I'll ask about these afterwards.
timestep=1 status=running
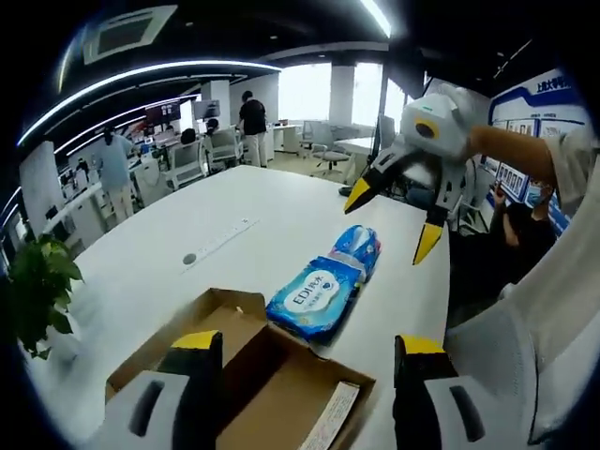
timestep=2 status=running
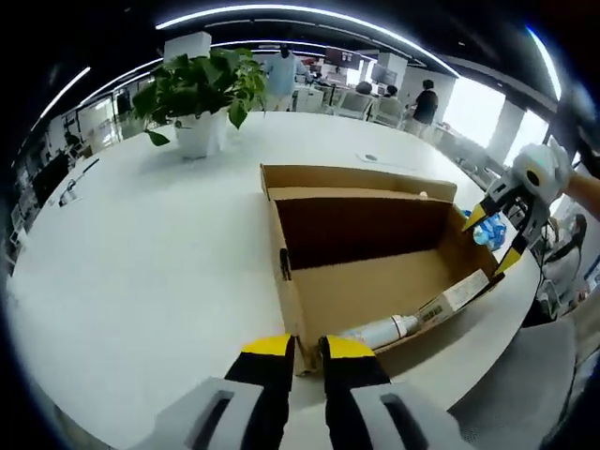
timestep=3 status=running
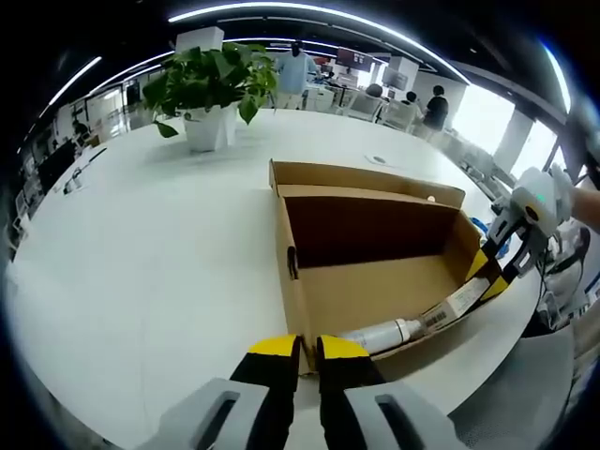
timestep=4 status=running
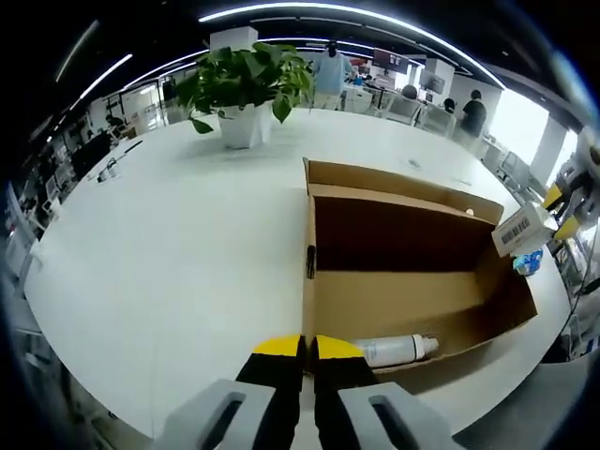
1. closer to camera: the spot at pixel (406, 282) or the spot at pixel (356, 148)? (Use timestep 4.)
The closer one is the spot at pixel (406, 282).
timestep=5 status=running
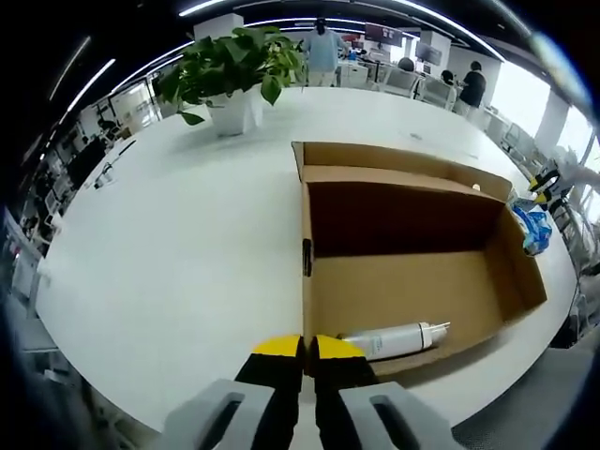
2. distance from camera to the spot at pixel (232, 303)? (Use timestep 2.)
The depth is 0.7 ft.
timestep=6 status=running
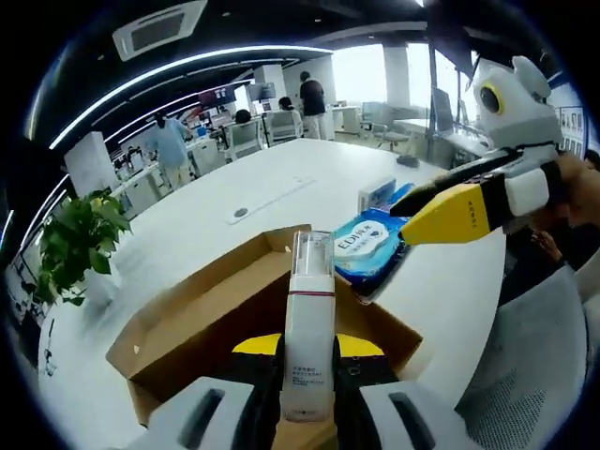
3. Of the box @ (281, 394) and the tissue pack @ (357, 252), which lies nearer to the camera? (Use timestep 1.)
Going with the box.
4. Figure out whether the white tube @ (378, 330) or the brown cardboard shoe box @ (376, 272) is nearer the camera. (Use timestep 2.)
The white tube, it seems.
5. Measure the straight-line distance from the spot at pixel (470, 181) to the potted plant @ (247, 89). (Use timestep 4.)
It's about 2.4 ft.
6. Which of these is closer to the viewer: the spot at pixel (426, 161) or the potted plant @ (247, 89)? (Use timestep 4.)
Looks like the potted plant @ (247, 89).
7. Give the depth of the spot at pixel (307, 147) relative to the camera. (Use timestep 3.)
Approximately 1.6 ft.
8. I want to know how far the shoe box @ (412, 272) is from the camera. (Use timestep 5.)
It's 0.7 ft away.
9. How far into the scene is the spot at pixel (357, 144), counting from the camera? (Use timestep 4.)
Looks like 1.7 ft.
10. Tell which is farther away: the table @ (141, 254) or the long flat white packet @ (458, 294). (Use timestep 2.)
It would be the table.
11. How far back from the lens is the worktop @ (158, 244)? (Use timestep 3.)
Depth: 0.7 ft.
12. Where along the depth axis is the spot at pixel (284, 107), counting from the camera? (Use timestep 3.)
About 7.3 ft.
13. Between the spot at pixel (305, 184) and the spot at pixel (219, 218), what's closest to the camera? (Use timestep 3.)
The spot at pixel (219, 218).
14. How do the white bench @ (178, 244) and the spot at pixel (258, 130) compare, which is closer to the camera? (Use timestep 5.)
The white bench @ (178, 244), by the look of it.
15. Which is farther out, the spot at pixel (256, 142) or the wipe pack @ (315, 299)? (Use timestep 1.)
The spot at pixel (256, 142) lies farther out.
